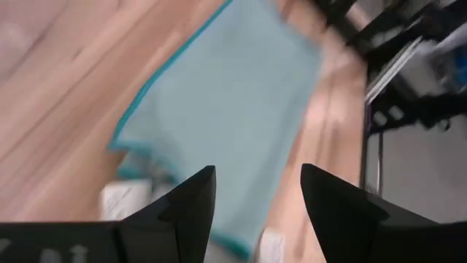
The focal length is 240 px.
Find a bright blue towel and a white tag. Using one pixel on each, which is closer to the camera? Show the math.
Bright blue towel: pixel (214, 112), depth ≈ 27.6 cm
White tag: pixel (125, 194), depth ≈ 19.4 cm
Depths: 19.4 < 27.6
Closer: white tag
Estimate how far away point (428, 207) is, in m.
2.288
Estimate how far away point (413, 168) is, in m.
2.370
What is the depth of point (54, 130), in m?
0.185
